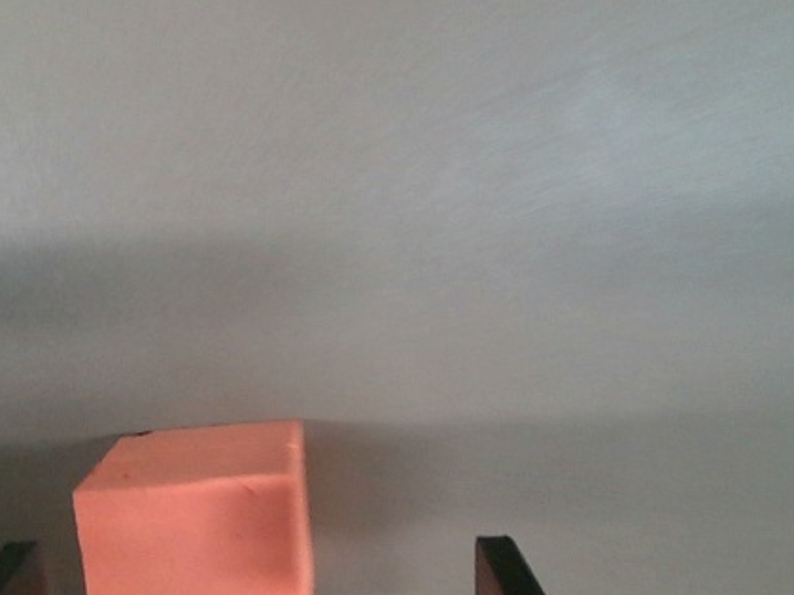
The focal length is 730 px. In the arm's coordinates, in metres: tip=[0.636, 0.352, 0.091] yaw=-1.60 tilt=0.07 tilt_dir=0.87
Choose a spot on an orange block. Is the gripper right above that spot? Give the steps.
Orange block: pixel (189, 514)
Spot straight below the gripper: (276, 492)
Offset right in the image: about -0.024 m
Offset up in the image: about -0.006 m
Image right, in the arm's axes = (cos(yaw), sin(yaw)) = (cos(-1.60), sin(-1.60)) = (-0.029, -1.000)
Image up, in the arm's axes = (-sin(yaw), cos(yaw)) = (1.000, -0.029)
Move = offset right * image right + offset up * image up = -0.024 * (-0.029, -1.000) + (-0.006) * (1.000, -0.029) = (-0.005, 0.024) m
Goal = tip + move = (0.636, 0.352) + (-0.005, 0.024) = (0.631, 0.376) m
Distance to move = sqrt((-0.005)^2 + 0.024^2) = 0.025 m
Lined up (within 0.02 m)? 0.025 >= 0.02, so no
